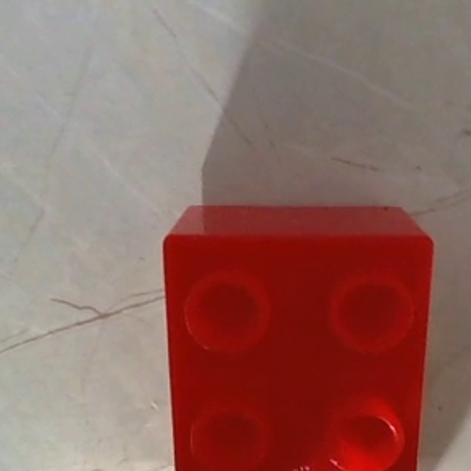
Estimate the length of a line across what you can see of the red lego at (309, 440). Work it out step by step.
Actual span ≈ 3.0 cm
Edges: (175, 440), (416, 440)
Span in pixels = 416 − 175 = 241 px
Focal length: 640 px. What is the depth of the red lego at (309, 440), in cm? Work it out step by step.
Distance = focal length × actual span / span in pixels = 640 × 3.0 / 241 = 8.0 cm
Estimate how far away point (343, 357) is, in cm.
7.7
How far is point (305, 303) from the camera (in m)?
0.075
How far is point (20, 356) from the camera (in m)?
0.100
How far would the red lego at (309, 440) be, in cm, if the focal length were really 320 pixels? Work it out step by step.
Distance = focal length × actual span / span in pixels = 320 × 3.0 / 241 = 4.0 cm
